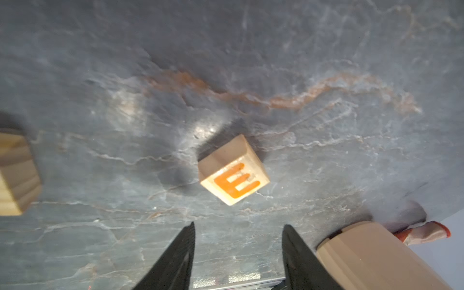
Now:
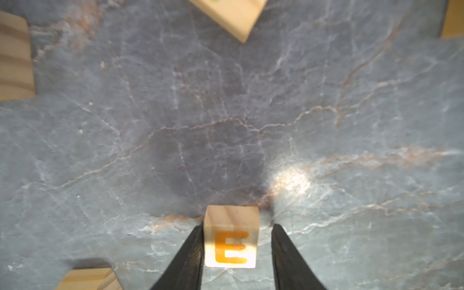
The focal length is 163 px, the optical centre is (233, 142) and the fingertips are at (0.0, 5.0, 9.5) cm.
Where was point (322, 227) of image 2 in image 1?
[320, 146]
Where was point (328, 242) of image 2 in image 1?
[313, 162]
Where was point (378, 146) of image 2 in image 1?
[401, 82]
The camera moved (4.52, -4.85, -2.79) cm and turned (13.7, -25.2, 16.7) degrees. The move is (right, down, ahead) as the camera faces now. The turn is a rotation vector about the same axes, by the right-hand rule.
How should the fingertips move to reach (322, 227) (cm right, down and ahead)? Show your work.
In image 1: (320, 146)
Lens distortion: small
Corrected for the turn = (320, 146) rotated by (-13.7, 25.2, -16.7) degrees = (457, 145)
Disparity in x = 457 − 322 = 135 px
Pixels from centre = 457 − 233 = 224 px
Depth = (focal length × move right − pixels from centre × move ahead) ÷ disparity = (163 × 4.52 − 224 × (-2.79)) ÷ 135 = (736.76 − (-624.96)) ÷ 135 = 1361.72 ÷ 135 = 10.1 cm
Right of the camera ≈ 5.6 cm
Down from the camera ≈ 4.9 cm
Offset = (right, down, depth) − fingertips = (5.6, 4.9, 10.1) − (0.0, 5.0, 9.5) = (5.6, -0.1, 0.6) cm
If I closed now, would that point be between the fingertips? no
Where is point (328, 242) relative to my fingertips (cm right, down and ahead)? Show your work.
In image 1: (313, 162)
Lens distortion: small
Corrected for the turn = (313, 162) rotated by (-13.7, 25.2, -16.7) degrees = (457, 171)
Disparity in x = 457 − 328 = 129 px
Pixels from centre = 457 − 233 = 224 px
Depth = (focal length × move right − pixels from centre × move ahead) ÷ disparity = (163 × 4.52 − 224 × (-2.79)) ÷ 129 = (736.76 − (-624.96)) ÷ 129 = 1361.72 ÷ 129 = 10.6 cm
Right of the camera ≈ 6.2 cm
Down from the camera ≈ 6.2 cm
Offset = (right, down, depth) − fingertips = (6.2, 6.2, 10.6) − (0.0, 5.0, 9.5) = (6.2, 1.2, 1.1) cm
If I closed now, would that point be between the fingertips? no
